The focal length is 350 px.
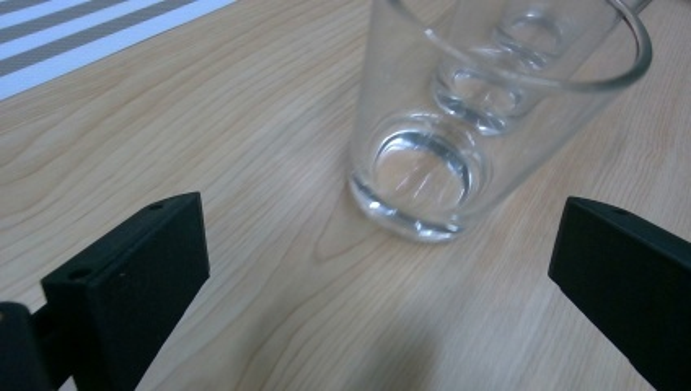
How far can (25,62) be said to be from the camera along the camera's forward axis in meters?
0.172

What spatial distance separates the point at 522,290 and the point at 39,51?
25.5 cm

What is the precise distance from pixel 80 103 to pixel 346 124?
12.5 cm

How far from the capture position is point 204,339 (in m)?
0.116

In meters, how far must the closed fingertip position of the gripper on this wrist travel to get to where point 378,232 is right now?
0.036

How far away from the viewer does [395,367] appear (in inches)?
4.68

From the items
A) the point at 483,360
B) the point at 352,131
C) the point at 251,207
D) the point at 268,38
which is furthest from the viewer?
the point at 268,38

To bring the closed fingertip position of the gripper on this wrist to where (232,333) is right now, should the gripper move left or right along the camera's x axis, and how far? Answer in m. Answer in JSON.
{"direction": "left", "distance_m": 0.048}

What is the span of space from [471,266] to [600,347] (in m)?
0.054

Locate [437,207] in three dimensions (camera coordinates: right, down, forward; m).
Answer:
(0.040, 0.005, 0.149)

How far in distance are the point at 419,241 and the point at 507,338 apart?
0.048 metres

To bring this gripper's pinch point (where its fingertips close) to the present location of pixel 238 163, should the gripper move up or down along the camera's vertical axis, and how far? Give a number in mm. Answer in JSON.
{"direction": "up", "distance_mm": 20}

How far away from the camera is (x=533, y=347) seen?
5.07 inches

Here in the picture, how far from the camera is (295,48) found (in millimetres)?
207

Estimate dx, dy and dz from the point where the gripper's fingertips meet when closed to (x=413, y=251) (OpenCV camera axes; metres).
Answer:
(0.018, 0.017, 0.032)

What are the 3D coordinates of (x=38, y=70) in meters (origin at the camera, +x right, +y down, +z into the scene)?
(-0.149, -0.060, 0.170)

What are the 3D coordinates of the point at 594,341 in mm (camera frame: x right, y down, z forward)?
(95, 56, 133)

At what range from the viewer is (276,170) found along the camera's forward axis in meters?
0.157

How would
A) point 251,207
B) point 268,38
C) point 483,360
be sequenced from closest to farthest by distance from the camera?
point 483,360
point 251,207
point 268,38

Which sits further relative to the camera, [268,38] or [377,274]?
[268,38]

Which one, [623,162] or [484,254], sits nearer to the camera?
[484,254]

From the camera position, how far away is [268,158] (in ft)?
0.524

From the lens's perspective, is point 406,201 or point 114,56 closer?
point 406,201

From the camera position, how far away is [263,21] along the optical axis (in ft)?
0.712

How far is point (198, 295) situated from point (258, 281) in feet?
0.069

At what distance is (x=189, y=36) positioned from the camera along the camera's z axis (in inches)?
7.89

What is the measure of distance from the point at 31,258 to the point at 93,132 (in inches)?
2.34
